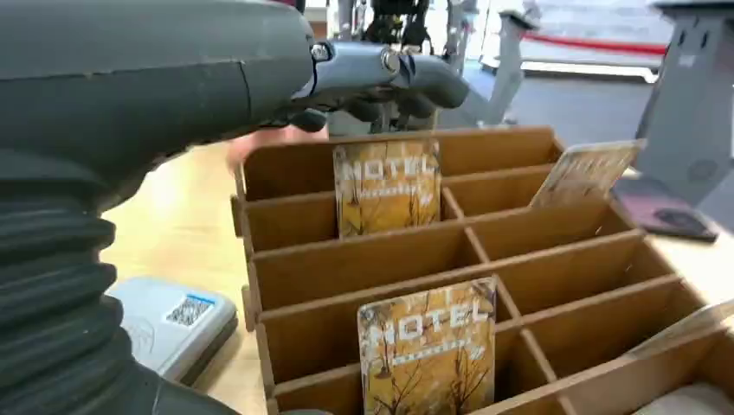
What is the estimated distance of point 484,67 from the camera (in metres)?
3.767

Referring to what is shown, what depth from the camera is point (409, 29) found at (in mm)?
1629

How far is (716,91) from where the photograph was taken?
1.014 metres

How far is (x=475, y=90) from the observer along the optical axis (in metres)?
3.499

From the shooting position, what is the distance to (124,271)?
0.962 feet

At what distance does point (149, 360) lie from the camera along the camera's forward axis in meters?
0.200

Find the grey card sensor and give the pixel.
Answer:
(169,318)

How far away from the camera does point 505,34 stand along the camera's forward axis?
2.312 metres

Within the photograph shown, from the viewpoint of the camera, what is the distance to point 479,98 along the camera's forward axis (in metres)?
3.285
